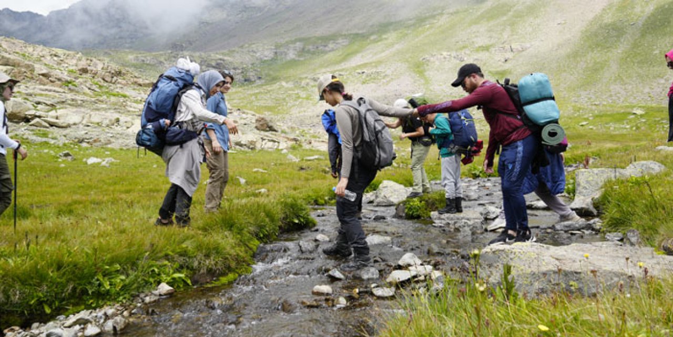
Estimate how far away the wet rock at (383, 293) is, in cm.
500.0
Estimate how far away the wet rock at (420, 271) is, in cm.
561.1
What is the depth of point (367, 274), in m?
5.797
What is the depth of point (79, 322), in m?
4.504
